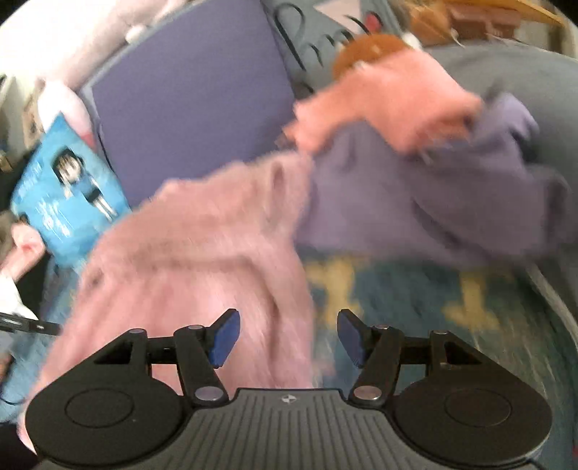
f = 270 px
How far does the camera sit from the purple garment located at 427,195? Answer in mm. Estimated at 201 mm.
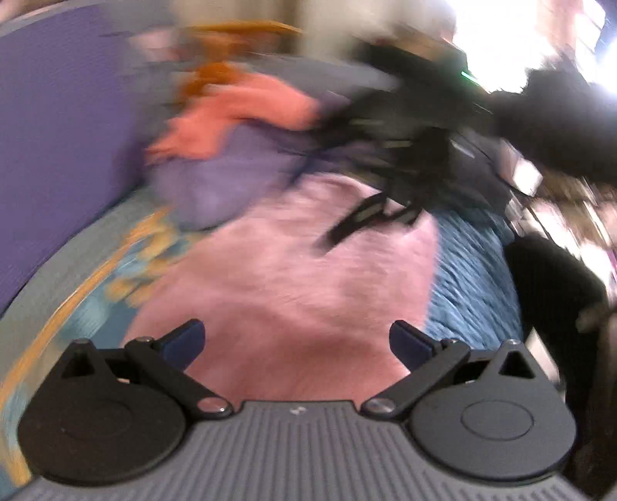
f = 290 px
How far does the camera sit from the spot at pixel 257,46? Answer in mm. Estimated at 587 mm.
